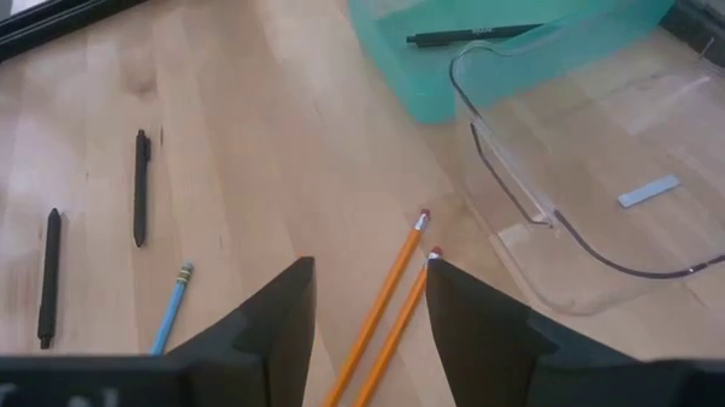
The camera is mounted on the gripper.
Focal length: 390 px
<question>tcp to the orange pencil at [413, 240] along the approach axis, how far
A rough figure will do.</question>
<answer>176mm.</answer>
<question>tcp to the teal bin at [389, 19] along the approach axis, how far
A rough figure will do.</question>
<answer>385mm.</answer>
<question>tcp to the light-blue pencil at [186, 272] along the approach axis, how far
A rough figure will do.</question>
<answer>191mm.</answer>
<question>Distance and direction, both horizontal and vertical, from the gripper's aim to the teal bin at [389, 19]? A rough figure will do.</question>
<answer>Right: 46mm, up: 110mm.</answer>
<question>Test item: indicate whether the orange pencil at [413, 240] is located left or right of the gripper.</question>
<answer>Right.</answer>
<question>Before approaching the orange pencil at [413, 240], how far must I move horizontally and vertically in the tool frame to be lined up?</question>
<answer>Right: 47mm, down: 65mm.</answer>
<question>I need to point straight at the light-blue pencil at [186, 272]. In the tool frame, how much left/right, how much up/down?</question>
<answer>Left: 137mm, down: 101mm.</answer>
